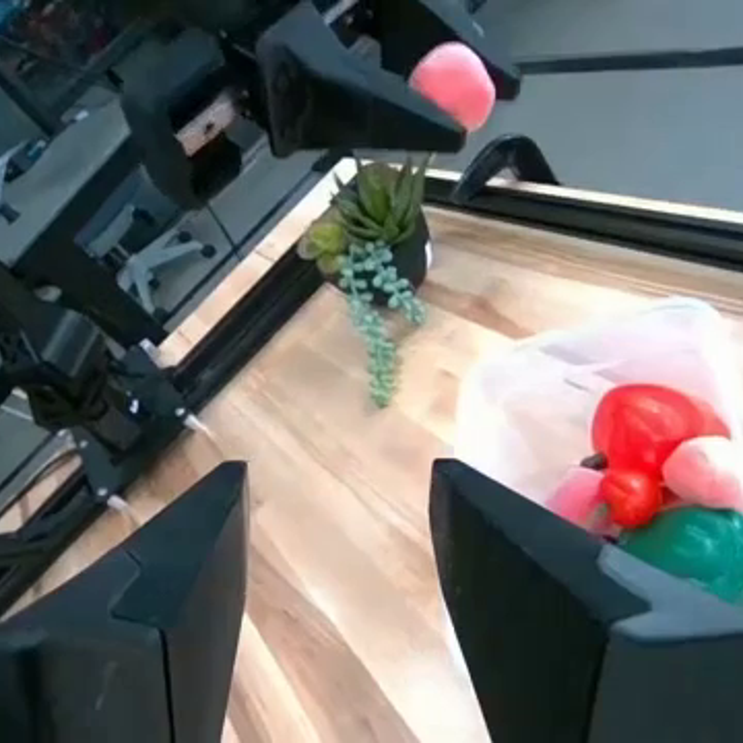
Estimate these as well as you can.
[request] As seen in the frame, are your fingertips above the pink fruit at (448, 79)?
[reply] no
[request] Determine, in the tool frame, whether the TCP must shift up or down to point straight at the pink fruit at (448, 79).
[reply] up
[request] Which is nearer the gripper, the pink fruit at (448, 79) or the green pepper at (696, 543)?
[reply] pink fruit
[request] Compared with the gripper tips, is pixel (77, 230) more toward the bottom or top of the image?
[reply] top
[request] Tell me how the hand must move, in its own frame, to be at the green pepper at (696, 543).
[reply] right: 156 mm, then down: 106 mm, then forward: 136 mm
